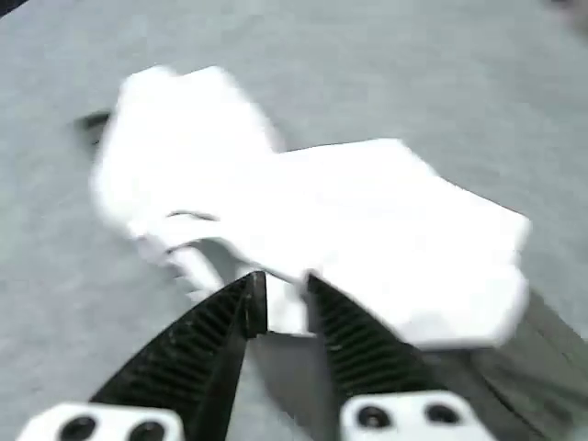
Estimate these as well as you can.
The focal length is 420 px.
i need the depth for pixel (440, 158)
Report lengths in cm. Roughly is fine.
The camera is 31 centimeters from pixel (440, 158).
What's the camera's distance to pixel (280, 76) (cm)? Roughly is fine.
Approximately 31 centimeters.
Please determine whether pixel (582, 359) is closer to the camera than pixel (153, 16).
Yep
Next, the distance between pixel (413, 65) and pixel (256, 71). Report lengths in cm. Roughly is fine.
12 centimeters
